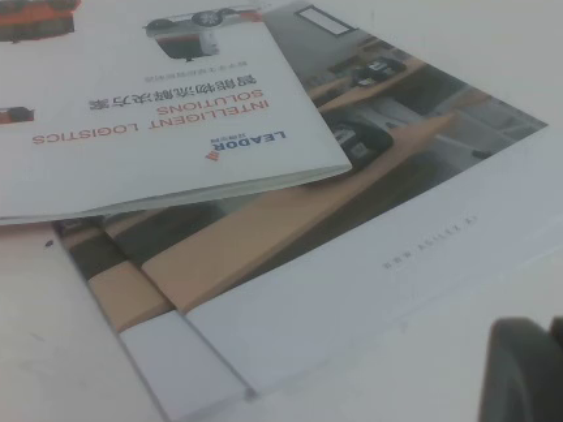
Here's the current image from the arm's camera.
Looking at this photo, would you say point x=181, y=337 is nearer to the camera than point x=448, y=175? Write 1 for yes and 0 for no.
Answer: 1
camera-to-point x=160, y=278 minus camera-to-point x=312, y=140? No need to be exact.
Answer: -76 millimeters.
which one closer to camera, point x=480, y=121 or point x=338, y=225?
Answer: Point x=338, y=225.
